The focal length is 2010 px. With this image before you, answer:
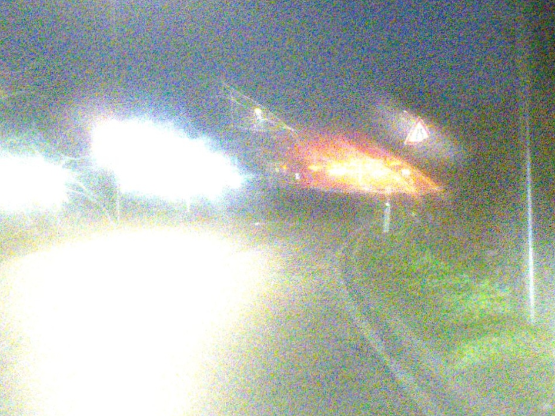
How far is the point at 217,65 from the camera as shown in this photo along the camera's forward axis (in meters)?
53.3

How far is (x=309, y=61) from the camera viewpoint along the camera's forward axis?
2095 inches

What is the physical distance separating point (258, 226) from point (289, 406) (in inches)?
1586

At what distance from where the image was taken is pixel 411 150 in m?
53.2

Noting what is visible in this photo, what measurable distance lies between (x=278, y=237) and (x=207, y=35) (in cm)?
563

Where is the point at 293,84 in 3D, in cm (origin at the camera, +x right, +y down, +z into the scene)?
(41, -324, 5339)

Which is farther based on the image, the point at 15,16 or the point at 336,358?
the point at 15,16

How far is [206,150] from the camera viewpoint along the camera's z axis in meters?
53.4

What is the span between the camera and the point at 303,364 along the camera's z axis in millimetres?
15865

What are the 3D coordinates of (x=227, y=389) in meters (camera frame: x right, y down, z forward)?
(-0.35, 1.26, 14.08)

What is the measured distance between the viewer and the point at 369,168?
5327 centimetres

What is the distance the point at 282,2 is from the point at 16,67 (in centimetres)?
724

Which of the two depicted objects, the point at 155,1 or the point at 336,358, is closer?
the point at 336,358

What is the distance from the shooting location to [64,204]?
53244 mm

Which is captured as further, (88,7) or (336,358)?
(88,7)

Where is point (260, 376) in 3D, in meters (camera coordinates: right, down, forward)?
(-0.13, 1.24, 14.89)

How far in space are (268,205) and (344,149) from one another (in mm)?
2497

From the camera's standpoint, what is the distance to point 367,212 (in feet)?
175

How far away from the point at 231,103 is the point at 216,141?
3.50 feet

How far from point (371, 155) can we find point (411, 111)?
1.56m

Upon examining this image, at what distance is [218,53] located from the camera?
53.3m
